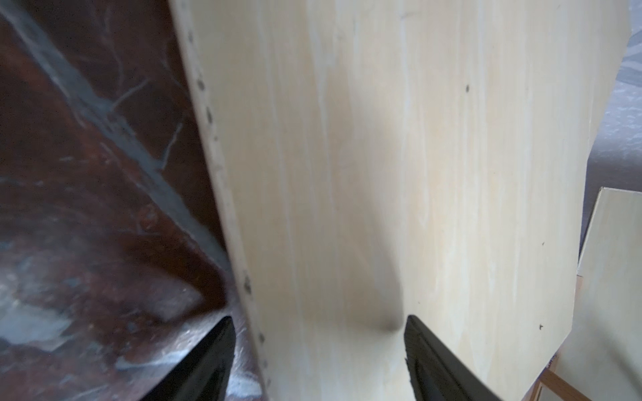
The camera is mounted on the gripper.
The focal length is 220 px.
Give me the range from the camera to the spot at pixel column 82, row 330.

3.0 inches, roughly.

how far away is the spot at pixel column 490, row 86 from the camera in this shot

Its depth is about 4.2 inches.

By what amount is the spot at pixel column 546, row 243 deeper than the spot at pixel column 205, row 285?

Close to 2.8 inches.

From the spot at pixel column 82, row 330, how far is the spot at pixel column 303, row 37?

That's roughly 4.6 inches.

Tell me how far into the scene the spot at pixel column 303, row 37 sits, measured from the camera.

The camera is 2.5 inches from the spot at pixel column 303, row 37.

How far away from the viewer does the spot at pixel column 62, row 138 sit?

2.6 inches, roughly.

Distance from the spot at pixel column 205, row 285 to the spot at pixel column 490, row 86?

About 6.2 inches, straight-line.

